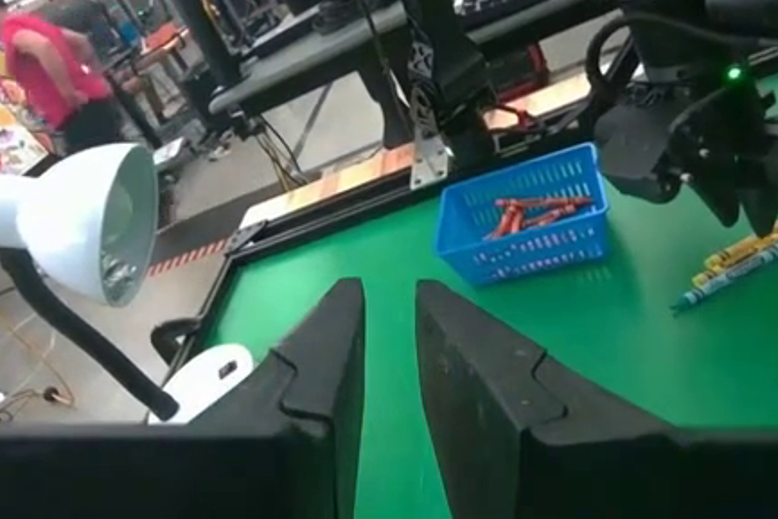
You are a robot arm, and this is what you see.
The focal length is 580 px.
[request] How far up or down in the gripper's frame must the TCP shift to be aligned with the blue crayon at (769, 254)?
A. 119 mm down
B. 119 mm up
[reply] A
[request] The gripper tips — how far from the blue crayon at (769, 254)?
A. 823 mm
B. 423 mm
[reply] B
